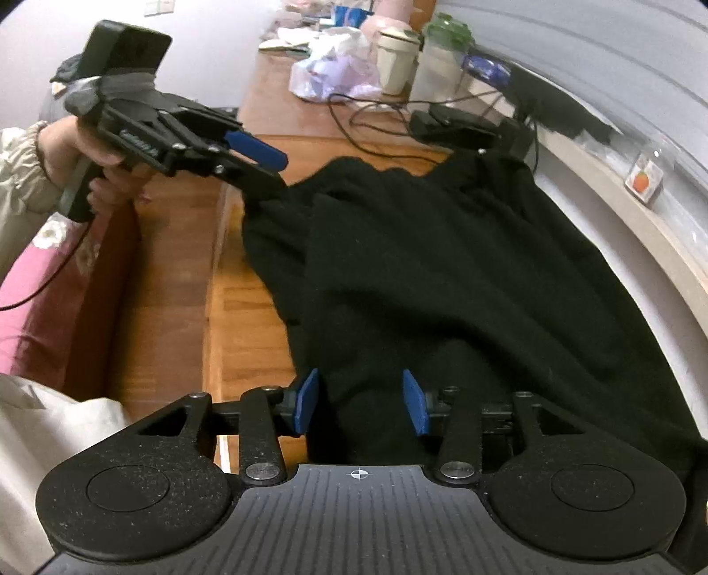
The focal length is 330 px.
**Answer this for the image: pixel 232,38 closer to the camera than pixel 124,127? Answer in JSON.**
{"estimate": false}

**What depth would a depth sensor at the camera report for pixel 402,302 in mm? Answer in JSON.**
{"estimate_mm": 170}

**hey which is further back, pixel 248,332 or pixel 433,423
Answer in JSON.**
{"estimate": "pixel 248,332"}

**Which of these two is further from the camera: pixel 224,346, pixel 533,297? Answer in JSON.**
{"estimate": "pixel 533,297"}

